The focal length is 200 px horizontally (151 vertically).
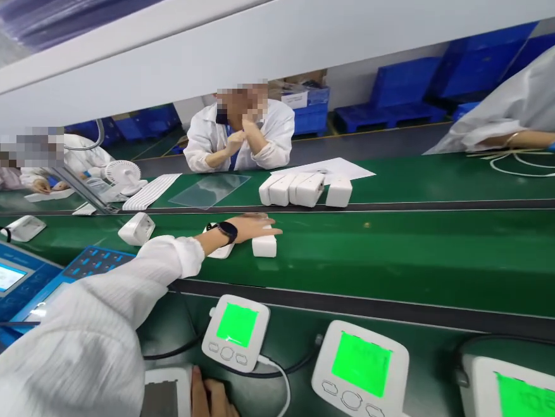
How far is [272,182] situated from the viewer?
65.8 centimetres

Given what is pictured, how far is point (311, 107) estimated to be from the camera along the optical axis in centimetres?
293.9

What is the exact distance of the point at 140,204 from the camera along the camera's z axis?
0.726m

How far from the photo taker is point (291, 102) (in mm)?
2854

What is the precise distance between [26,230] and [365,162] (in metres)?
1.501

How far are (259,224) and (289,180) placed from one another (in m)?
0.265

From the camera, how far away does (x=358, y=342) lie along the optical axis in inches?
12.85

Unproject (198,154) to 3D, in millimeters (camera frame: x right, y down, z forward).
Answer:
(-354, -331, 886)

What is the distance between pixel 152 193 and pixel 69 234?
554 millimetres

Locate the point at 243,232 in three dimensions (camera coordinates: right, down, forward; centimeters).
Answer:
(-7.3, 7.0, 44.6)

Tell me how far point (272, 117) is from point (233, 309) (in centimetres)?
91.0

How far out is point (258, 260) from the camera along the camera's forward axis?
21.42 inches

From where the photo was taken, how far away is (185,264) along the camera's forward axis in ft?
0.859

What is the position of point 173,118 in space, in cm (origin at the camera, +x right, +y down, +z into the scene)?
(-296.1, -348.7, 548.4)

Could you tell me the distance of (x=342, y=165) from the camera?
0.901m

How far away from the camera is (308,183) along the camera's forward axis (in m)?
0.638

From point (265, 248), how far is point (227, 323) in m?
0.208
